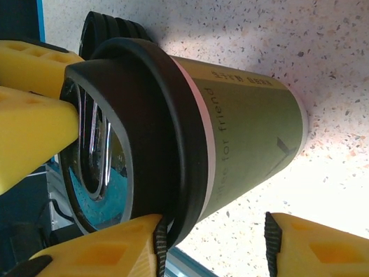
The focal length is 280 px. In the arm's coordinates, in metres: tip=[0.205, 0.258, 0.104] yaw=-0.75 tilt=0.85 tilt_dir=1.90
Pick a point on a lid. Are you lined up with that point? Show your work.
Lid: pixel (152, 128)
Going straight down, the gripper lands at: (332, 170)
Offset right in the image ≈ -0.014 m
Offset up in the image ≈ 0.034 m
Image right, in the arm's axes = (cos(yaw), sin(yaw)) = (cos(-0.75), sin(-0.75)) = (0.732, -0.682)
Image up, in the arm's axes = (-sin(yaw), cos(yaw)) = (0.682, 0.732)
Move = offset right × image right + offset up × image up = -0.014 × (0.732, -0.682) + 0.034 × (0.682, 0.732) = (0.013, 0.034) m
Goal = tip + move = (0.205, 0.258) + (0.013, 0.034) = (0.218, 0.292) m
Length of the move = √(0.013² + 0.034²) = 0.036 m
Lined up (within 0.02 m)? 0.036 ≥ 0.02, so no
